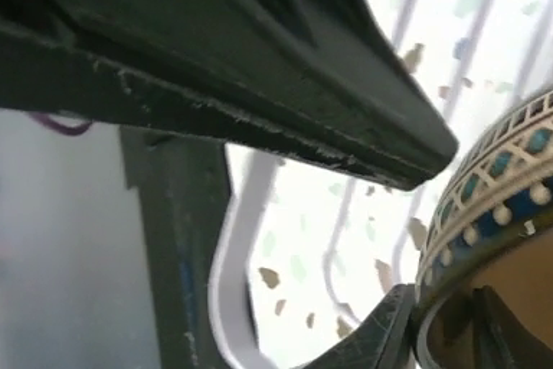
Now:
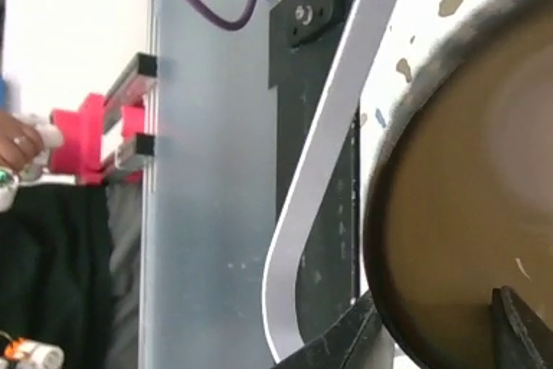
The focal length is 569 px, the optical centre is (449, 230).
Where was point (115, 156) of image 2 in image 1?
out of view
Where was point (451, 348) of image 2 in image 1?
moved
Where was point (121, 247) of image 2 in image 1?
out of view
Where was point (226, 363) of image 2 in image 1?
out of view
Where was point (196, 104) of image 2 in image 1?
[33, 217]
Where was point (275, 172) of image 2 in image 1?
[148, 275]
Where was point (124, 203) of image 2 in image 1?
out of view
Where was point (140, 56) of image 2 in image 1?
out of view
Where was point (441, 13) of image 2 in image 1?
hidden
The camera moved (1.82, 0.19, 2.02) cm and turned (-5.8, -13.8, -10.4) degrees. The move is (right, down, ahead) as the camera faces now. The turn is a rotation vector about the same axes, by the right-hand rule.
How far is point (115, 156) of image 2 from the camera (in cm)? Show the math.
In image 1: out of view, so can't triangulate
Estimated depth ~ 81.8 cm
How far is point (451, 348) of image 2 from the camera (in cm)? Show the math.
In image 1: it moved, so can't triangulate
Estimated depth ~ 13.3 cm
